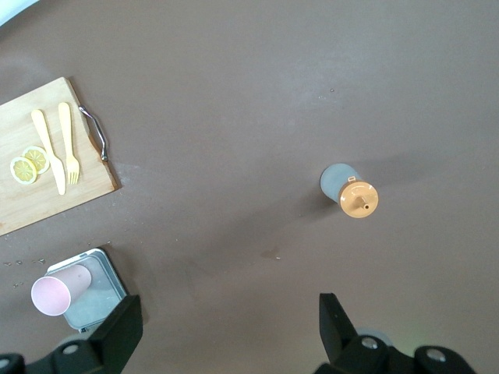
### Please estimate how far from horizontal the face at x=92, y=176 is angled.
around 2°

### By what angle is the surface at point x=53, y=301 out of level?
around 11°

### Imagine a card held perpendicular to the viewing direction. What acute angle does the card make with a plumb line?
around 78°

